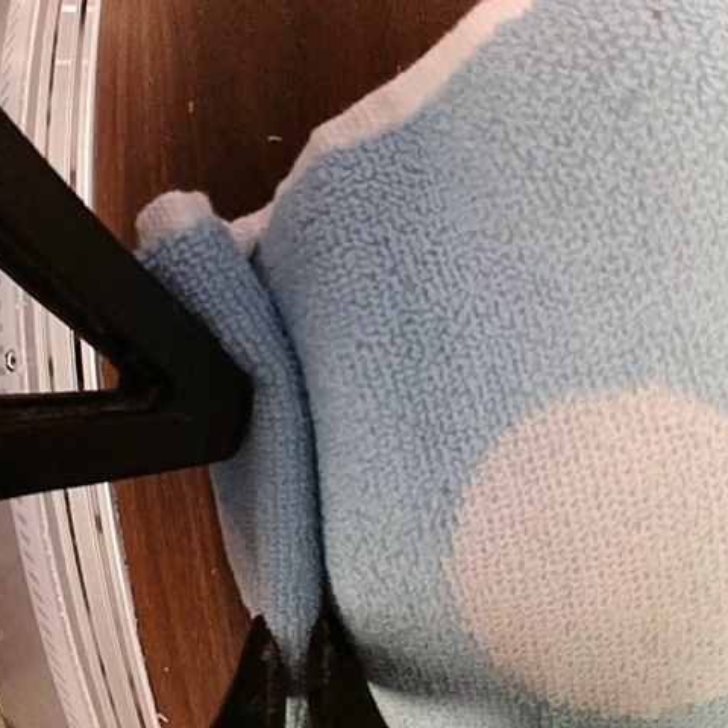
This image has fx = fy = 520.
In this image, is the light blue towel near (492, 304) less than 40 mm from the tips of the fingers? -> Nope
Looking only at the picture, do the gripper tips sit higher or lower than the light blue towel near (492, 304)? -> Lower
